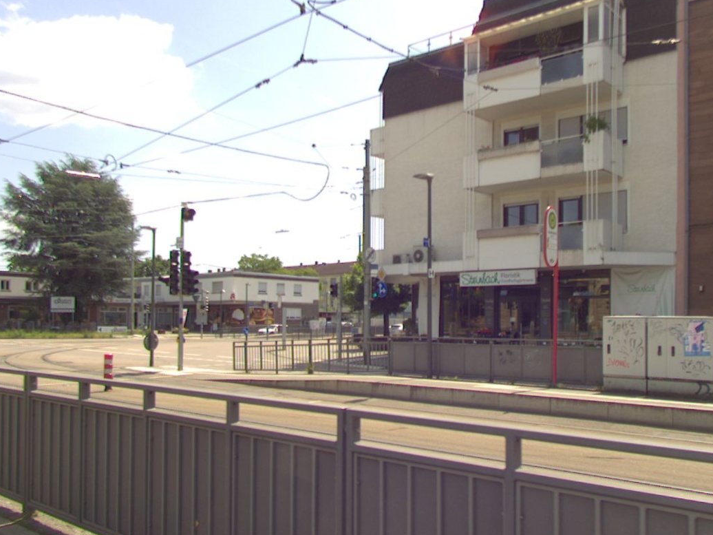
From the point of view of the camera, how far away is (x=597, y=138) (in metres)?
21.9

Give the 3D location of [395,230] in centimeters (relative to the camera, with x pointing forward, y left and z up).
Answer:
(2933, -167, 153)

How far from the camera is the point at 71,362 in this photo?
17.6 metres

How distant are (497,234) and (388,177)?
7.21 metres

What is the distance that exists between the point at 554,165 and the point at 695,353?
12676 millimetres

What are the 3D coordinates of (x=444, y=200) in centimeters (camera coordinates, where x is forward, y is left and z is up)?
(2778, -354, 262)

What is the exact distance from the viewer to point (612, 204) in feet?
72.1

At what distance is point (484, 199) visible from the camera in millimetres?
26553

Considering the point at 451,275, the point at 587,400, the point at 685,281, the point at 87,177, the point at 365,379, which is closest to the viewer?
the point at 587,400

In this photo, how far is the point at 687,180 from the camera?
21.6m

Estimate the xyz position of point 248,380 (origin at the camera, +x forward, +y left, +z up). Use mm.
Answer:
(13716, 2159, -2212)

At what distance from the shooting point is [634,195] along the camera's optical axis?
22758mm

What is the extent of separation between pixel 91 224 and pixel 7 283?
15.1 metres

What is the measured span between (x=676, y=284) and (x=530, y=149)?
250 inches

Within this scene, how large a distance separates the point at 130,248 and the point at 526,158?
62.3 m

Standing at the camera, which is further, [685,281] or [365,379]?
[685,281]

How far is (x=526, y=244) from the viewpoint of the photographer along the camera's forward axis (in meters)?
23.3

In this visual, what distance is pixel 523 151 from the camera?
77.4 feet

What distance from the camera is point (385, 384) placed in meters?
13.4

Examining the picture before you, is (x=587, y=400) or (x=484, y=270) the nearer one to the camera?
(x=587, y=400)

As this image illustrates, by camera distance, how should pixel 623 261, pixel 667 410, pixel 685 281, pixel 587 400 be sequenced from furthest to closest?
pixel 623 261 → pixel 685 281 → pixel 587 400 → pixel 667 410

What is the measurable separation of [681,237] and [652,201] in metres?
1.49

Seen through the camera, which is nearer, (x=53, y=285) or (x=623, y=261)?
(x=623, y=261)
